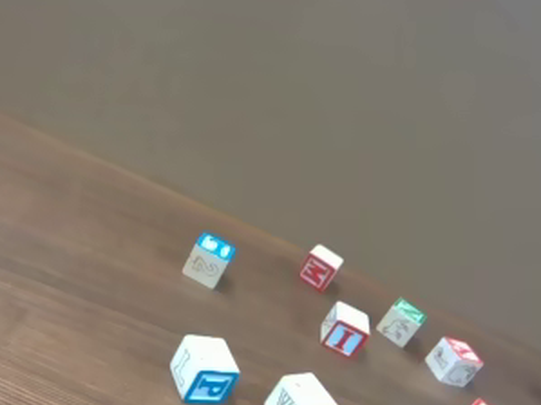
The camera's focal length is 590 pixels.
Question: Which sits further from the lens, the surface at (389, 277) or the surface at (183, 62)?
Answer: The surface at (389, 277) is deeper.

Question: Which sits further from the lens, the surface at (281, 190) or the surface at (78, 337)?
Answer: The surface at (281, 190) is deeper.

Question: Which sits further from the lens, the surface at (227, 362) or the surface at (484, 264)?
Answer: The surface at (484, 264) is deeper.

